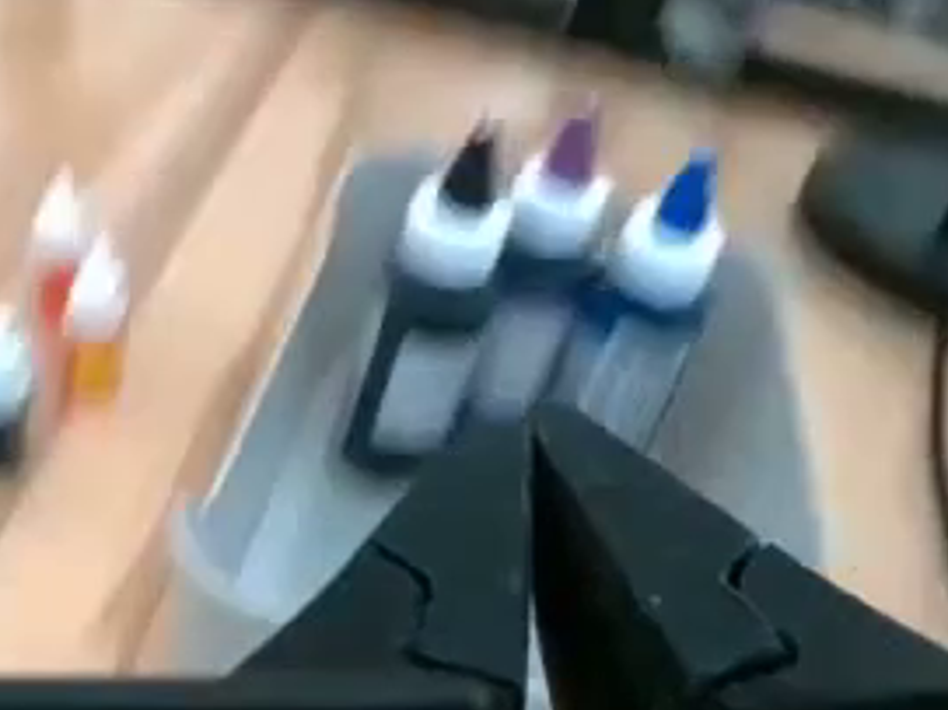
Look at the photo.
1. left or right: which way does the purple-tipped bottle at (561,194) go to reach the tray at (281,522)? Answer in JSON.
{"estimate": "left"}
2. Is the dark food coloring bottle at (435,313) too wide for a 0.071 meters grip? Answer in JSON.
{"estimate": false}
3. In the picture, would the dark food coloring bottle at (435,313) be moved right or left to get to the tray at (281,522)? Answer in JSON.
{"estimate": "left"}
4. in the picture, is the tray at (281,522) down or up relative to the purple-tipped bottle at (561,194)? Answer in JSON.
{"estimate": "down"}
